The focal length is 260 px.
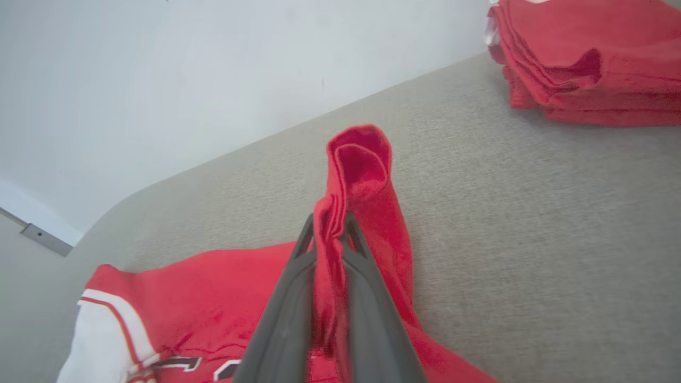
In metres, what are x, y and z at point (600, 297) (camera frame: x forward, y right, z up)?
(0.117, 0.121, -0.040)

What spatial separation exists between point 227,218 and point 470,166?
0.239m

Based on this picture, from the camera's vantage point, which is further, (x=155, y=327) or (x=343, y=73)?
(x=343, y=73)

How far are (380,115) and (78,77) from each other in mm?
704

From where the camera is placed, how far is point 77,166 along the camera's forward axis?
28.39 inches

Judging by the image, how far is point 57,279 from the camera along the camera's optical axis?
1.344 feet

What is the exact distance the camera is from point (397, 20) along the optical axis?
0.433 m

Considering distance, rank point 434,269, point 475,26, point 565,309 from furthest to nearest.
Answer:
1. point 475,26
2. point 434,269
3. point 565,309

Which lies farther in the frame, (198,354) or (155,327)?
(155,327)

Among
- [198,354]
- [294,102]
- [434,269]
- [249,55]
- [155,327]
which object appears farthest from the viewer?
[294,102]

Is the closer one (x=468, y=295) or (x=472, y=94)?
(x=468, y=295)

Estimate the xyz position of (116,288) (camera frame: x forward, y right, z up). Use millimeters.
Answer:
(253, -223, -76)

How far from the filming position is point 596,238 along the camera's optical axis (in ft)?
0.432

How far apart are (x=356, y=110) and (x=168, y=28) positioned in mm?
421

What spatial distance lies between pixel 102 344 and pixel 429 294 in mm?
267

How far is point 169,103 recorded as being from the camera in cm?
57.8

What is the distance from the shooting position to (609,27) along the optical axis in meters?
0.185

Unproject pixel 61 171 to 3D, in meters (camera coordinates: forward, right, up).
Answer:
(0.736, -0.818, 0.119)

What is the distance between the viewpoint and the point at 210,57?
50.4 cm

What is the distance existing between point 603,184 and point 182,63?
2.173 feet

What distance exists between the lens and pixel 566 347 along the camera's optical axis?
112 mm

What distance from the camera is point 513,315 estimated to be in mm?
127

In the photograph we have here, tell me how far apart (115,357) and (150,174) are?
67.2cm
